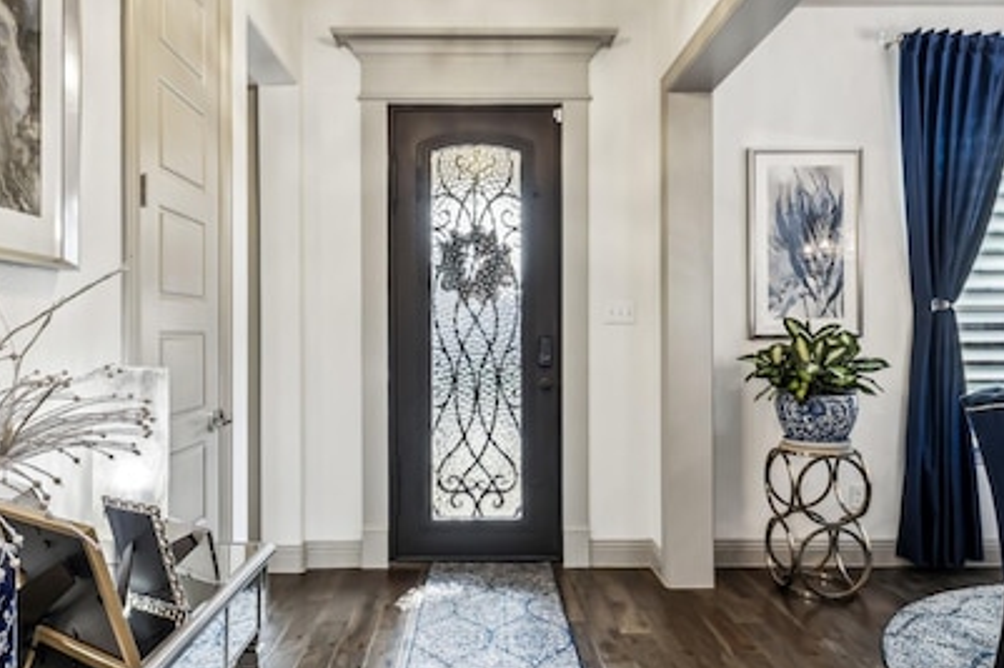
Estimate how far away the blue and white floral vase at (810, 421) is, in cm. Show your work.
Endpoints: (775, 414), (857, 416)
Actual size ~ 38.0 cm
Apparent size = sqrt((857 - 775)**2 + (416 - 414)**2) = 82 px
Focal length ~ 740 px
Distance from the camera = focal length * actual size / apparent size = 740 * 38.0 / 82 = 342.9 cm
